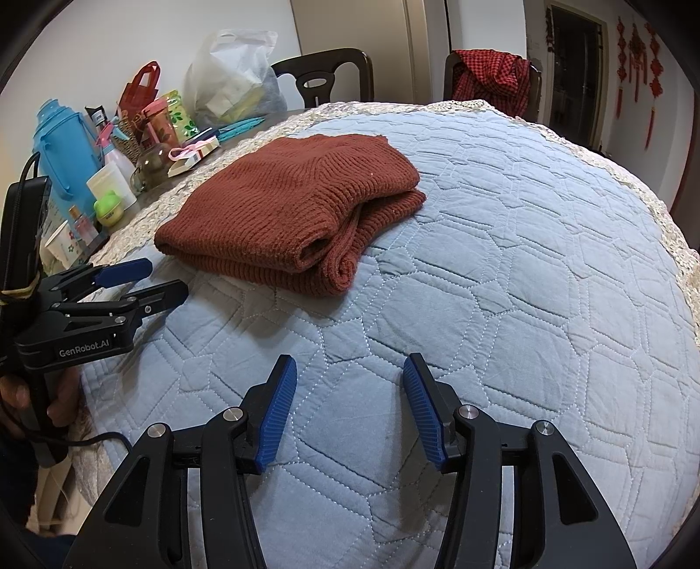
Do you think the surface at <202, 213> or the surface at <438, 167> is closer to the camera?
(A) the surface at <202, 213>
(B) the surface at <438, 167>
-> A
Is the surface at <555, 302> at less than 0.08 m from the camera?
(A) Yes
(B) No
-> B
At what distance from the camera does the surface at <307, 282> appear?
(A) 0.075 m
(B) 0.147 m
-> B
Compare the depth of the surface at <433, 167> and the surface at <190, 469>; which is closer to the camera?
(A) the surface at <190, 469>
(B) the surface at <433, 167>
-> A
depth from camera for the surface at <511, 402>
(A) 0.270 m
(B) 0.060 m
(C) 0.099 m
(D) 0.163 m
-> C
